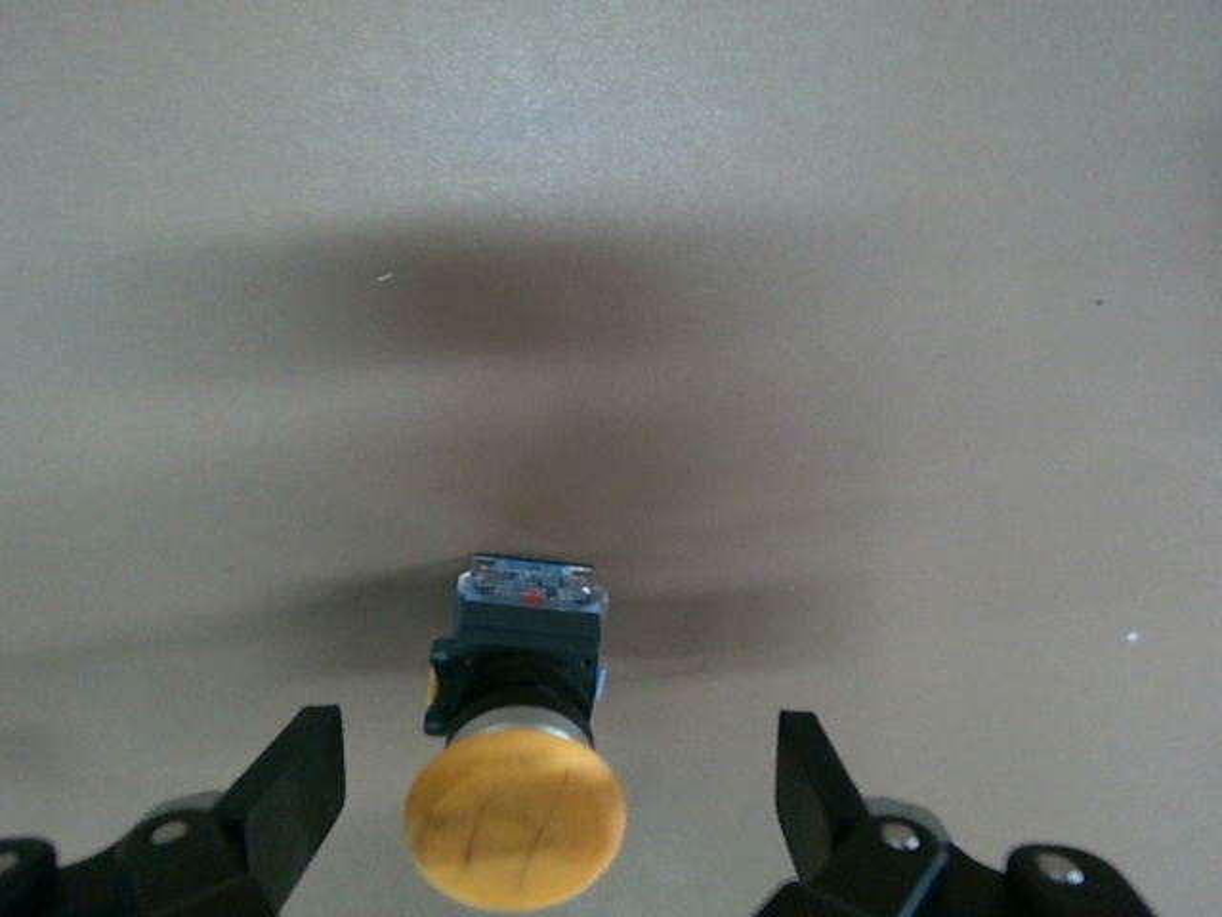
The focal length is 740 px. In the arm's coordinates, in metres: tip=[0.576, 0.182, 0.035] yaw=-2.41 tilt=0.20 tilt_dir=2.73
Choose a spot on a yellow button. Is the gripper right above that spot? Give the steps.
Yellow button: pixel (516, 810)
Where the gripper would land: (567, 730)
Error right in the image: about -0.009 m
Error up in the image: about 0.012 m (measured in the arm's xy plane; from this camera angle, the point appears below the landing spot)
Image right, in the arm's axes = (cos(yaw), sin(yaw)) = (cos(-2.41), sin(-2.41)) = (-0.744, -0.668)
Image up, in the arm's axes = (-sin(yaw), cos(yaw)) = (0.668, -0.744)
Move = error right * image right + error up * image up = -0.009 * (-0.744, -0.668) + 0.012 * (0.668, -0.744) = (0.015, -0.003) m
Goal = tip + move = (0.576, 0.182) + (0.015, -0.003) = (0.591, 0.179) m
Length of the move = sqrt(0.015^2 + (-0.003)^2) = 0.015 m
Lined up (within 0.02 m)? 0.015 < 0.02, so yes
